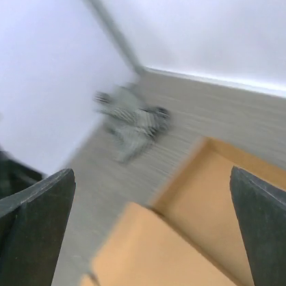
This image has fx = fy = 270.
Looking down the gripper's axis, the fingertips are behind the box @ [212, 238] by 90 mm.
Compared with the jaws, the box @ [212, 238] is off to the right.
